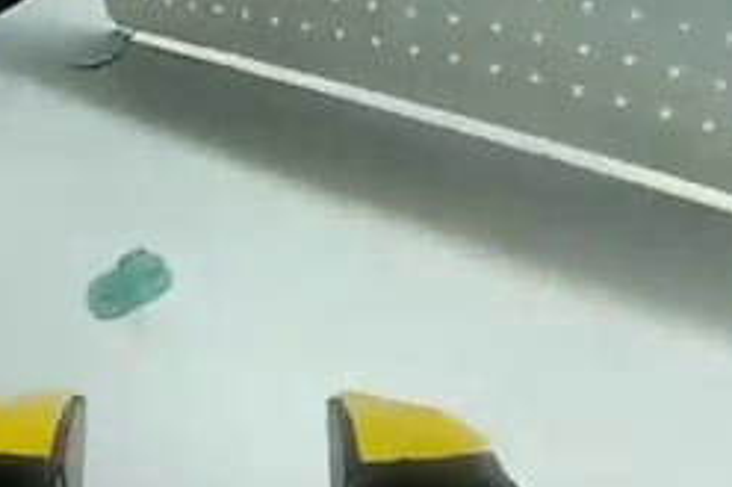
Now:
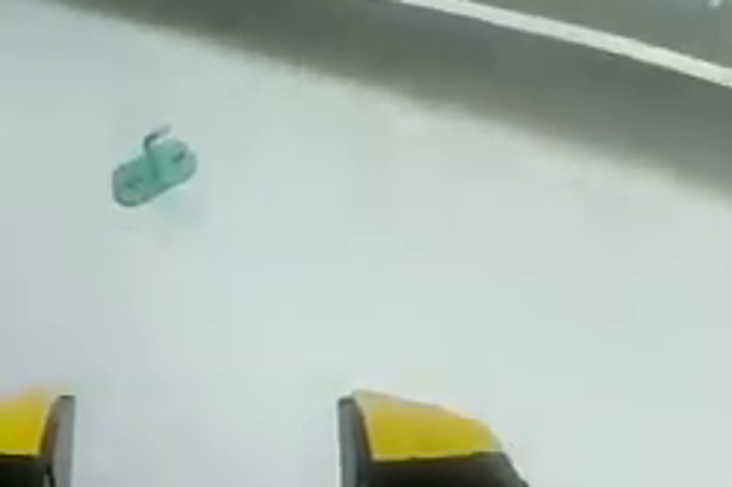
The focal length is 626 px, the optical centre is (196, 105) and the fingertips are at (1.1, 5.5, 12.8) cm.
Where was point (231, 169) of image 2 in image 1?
[208, 277]
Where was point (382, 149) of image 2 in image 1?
[358, 260]
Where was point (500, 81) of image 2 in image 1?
[480, 199]
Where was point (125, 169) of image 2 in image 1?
[101, 282]
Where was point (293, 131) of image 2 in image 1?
[271, 247]
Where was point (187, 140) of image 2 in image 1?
[163, 255]
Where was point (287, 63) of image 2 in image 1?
[269, 171]
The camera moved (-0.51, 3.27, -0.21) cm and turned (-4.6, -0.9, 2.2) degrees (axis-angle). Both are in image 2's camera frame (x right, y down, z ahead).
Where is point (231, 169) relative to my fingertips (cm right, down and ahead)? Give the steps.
Same point in image 1: (208, 277)
Lens distortion: too large to triangulate
Depth by eye ≈ 31.8 cm
Right of the camera = (x − centre x) × depth / focal length = (231 − 196) × 31.8 / 626 = 1.8 cm
Down from the camera = (y − centre y) × depth / focal length = (169 − 105) × 31.8 / 626 = 3.3 cm
From the fingertips = (right, down, depth) − fingertips = (1.8, 3.3, 31.8) − (1.1, 5.5, 12.8) = (0.7, -2.2, 19.0) cm
Between the fingers? no
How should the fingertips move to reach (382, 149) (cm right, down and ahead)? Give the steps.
Same point in image 1: (358, 260)
Lens distortion: too large to triangulate
Depth by eye ≈ 30.0 cm
Right of the camera ≈ 9.2 cm
Down from the camera ≈ 2.2 cm
From the fingertips = (right, down, depth) − fingertips = (9.2, 2.2, 30.0) − (1.1, 5.5, 12.8) = (8.1, -3.3, 17.2) cm
Between the fingers? no
